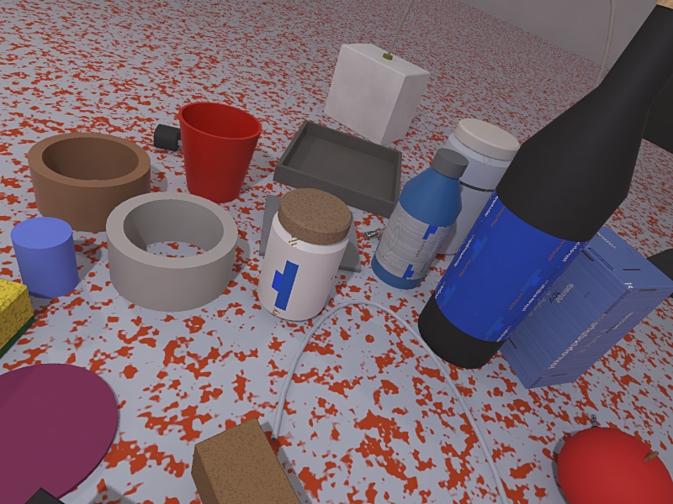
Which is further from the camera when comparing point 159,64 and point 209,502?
point 159,64

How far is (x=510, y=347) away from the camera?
0.390 meters

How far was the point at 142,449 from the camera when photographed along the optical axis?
250 mm

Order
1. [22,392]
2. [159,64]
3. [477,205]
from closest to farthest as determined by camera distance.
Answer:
[22,392] → [477,205] → [159,64]

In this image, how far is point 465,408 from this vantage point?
1.098ft

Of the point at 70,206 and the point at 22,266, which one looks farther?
the point at 70,206

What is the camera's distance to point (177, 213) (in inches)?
14.74

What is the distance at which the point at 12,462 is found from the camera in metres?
0.224

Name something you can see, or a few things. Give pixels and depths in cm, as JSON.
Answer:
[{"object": "charger", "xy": [167, 138], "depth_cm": 49.6}, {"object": "jar", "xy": [303, 253], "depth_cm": 30.6}, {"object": "bottle", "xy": [421, 222], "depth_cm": 38.2}]

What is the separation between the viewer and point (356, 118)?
709 millimetres

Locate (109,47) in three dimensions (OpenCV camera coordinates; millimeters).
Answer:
(-385, -348, 708)

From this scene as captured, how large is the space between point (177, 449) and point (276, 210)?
0.273m

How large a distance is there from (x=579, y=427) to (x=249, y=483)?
0.956 feet

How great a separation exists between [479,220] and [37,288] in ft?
1.096

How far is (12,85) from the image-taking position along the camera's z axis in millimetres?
527

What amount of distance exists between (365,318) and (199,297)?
0.148 m

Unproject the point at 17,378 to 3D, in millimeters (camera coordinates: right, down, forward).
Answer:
(-197, 78, 257)

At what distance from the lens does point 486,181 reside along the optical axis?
1.428ft
